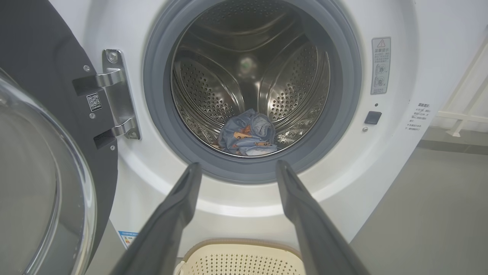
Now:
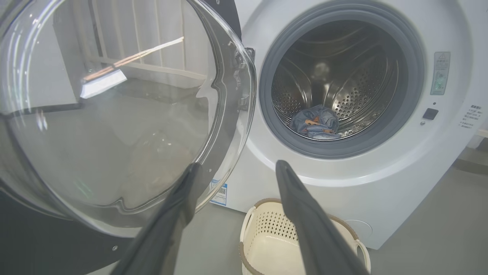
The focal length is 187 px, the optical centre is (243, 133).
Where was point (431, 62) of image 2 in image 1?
[368, 52]
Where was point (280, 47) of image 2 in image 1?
[158, 46]
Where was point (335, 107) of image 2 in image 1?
[271, 106]
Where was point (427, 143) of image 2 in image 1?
[371, 151]
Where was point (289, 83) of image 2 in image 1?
[212, 86]
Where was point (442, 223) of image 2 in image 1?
[388, 208]
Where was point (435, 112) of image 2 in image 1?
[378, 115]
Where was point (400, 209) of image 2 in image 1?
[351, 222]
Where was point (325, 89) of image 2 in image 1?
[256, 88]
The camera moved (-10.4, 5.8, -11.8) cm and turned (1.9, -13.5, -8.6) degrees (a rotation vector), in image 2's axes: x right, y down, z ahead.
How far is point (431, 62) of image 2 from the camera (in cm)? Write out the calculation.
In image 1: (368, 52)
Lens distortion: too large to triangulate
Estimated depth ≈ 31.4 cm
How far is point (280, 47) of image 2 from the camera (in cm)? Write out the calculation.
In image 1: (158, 46)
Lens distortion: small
Corrected for the turn = (158, 46) rotated by (-1.9, 13.5, 8.6) degrees = (220, 51)
Disparity in x = 220 - 280 = -60 px
Pixels from centre = 220 - 243 = -23 px
Depth = (focal length * move right - pixels from centre * move ahead) / disparity = (187 * (-10.4) - (-23) * (-11.8)) / (-60) = (-1944.8 - 271.4) / (-60) = -2216.2 / (-60) = 36.9 cm
